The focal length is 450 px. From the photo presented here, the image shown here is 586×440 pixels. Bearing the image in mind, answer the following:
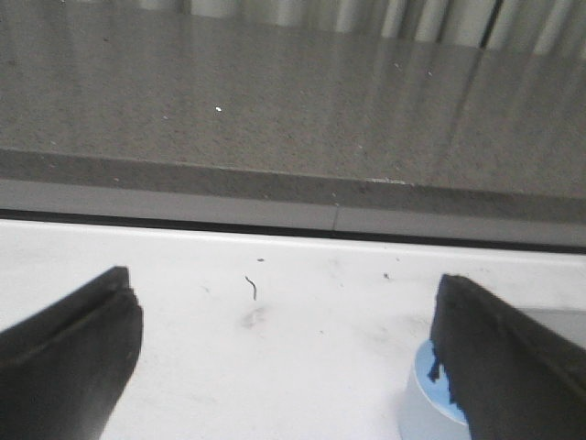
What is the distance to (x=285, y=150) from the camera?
1.780 ft

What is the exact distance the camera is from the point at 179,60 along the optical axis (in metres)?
0.752

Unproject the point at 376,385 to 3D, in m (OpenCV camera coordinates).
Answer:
(0.074, 0.166, 0.405)

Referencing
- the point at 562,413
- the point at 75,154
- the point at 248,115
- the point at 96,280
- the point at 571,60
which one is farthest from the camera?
the point at 571,60

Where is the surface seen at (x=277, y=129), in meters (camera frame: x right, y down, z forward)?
(-0.021, -0.091, 0.585)

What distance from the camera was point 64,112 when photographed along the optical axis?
1.838 ft

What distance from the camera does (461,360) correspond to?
93 millimetres

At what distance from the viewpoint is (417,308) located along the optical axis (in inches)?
19.12

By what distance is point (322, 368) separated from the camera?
1.354 ft

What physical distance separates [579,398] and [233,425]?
34.7cm

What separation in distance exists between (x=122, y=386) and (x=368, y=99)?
659 mm

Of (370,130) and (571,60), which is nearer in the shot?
(370,130)

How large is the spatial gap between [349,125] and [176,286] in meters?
0.314

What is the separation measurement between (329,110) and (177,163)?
0.256 metres

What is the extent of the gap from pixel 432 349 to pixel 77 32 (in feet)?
2.633

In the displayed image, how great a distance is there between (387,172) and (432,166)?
0.211ft

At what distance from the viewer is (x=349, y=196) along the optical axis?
20.54 inches

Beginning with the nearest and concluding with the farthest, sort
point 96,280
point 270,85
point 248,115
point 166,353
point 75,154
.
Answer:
point 96,280
point 166,353
point 75,154
point 248,115
point 270,85

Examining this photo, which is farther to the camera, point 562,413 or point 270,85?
point 270,85

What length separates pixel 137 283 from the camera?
471 mm

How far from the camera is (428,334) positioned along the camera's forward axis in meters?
0.460

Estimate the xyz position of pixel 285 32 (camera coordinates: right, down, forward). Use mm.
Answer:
(-19, -364, 983)

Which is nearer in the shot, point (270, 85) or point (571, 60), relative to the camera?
point (270, 85)
